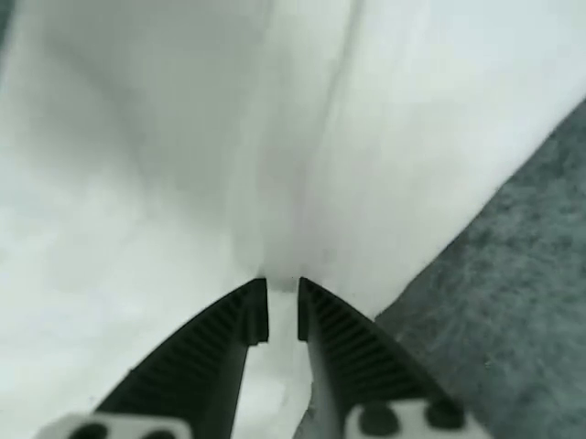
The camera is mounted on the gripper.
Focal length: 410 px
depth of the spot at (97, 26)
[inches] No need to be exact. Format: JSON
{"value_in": 5}
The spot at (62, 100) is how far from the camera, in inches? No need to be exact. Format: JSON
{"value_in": 5}
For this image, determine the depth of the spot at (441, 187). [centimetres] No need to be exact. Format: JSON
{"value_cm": 14}
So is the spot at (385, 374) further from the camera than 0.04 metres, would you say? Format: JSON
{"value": true}
